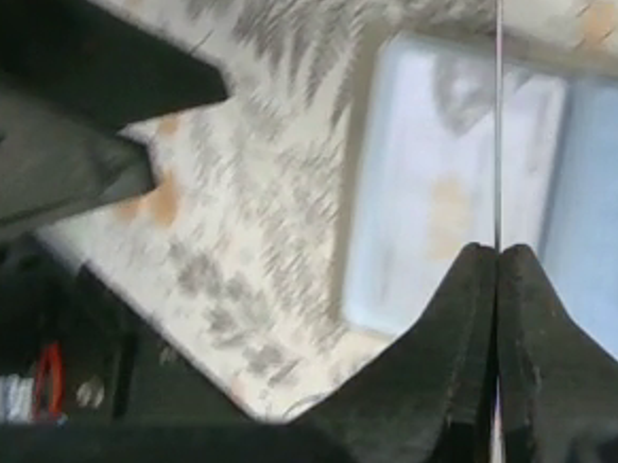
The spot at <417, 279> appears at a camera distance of 11.4 inches.
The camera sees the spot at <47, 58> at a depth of 12.9 inches.
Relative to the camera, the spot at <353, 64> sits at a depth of 13.5 inches.
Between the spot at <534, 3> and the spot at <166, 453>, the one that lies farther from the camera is the spot at <534, 3>.
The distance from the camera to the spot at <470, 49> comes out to 11.2 inches.
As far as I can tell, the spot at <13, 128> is 9.3 inches from the camera.
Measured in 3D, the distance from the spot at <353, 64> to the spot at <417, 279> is 3.7 inches.
